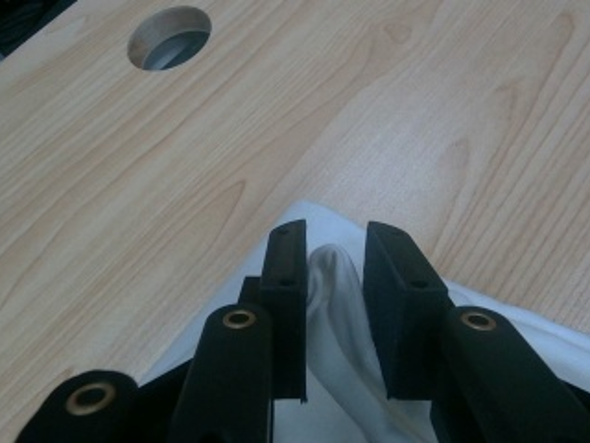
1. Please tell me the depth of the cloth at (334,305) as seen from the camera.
I'd estimate 0.118 m.
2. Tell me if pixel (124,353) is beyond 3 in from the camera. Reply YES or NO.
YES
